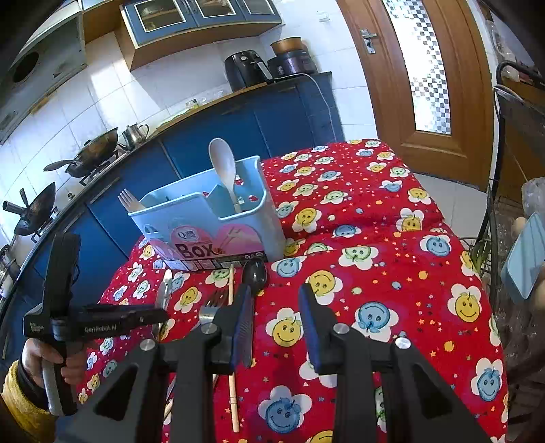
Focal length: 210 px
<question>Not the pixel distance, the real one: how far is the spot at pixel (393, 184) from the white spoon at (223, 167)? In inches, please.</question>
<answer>9.2</answer>
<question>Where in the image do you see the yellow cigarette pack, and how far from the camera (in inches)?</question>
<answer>no yellow cigarette pack visible</answer>
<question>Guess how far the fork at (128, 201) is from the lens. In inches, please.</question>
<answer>9.5</answer>
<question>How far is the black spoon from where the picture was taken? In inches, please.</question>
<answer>8.4</answer>
